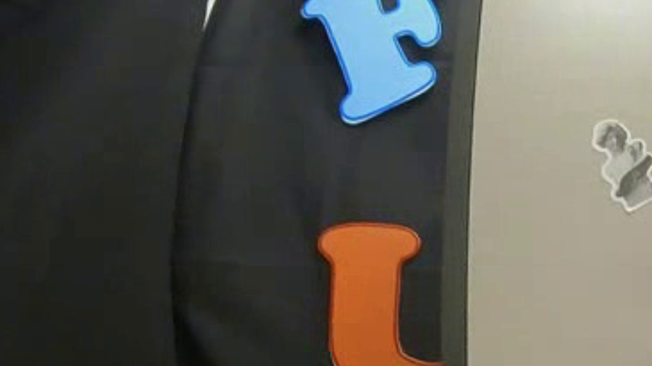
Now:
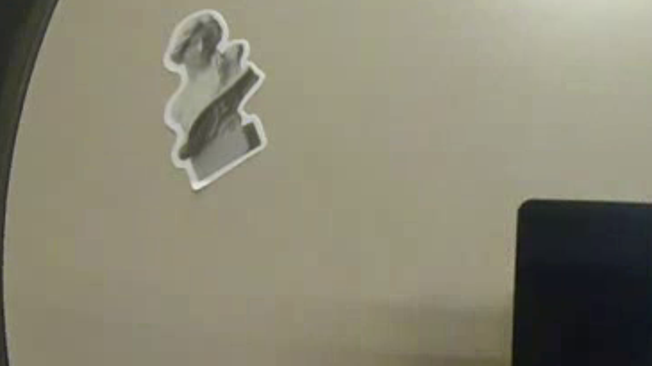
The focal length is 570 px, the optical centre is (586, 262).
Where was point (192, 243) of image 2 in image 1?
[629, 237]
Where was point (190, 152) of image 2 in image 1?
[621, 193]
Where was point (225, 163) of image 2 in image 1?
[643, 199]
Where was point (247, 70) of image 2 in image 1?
[647, 155]
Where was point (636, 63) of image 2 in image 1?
out of view
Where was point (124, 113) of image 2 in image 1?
[568, 170]
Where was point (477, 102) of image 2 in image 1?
out of view
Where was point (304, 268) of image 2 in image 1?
out of view
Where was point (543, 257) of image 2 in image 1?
out of view
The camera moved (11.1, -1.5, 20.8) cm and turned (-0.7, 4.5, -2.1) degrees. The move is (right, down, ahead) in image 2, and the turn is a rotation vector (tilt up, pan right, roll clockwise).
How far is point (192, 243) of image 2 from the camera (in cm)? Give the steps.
Match in image 1: (629, 237)
Lens distortion: too large to triangulate
Depth by eye ≈ 13.4 cm
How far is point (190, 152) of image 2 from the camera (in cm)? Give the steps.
Match in image 1: (621, 193)
Lens distortion: too large to triangulate
Depth by eye ≈ 13.4 cm
